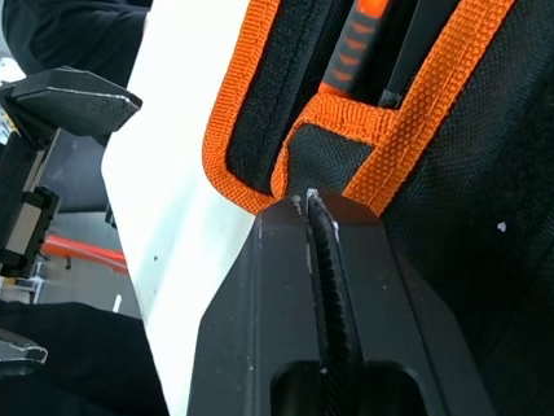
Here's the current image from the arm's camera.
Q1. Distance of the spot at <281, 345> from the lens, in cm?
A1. 5.9 cm

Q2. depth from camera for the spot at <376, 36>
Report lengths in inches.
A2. 4.4 in

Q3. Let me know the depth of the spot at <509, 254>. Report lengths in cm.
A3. 8.7 cm

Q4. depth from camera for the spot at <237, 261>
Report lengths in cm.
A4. 7.5 cm

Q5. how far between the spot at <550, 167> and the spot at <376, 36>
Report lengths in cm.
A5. 4.9 cm

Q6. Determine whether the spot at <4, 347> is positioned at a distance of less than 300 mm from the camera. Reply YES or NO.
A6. YES

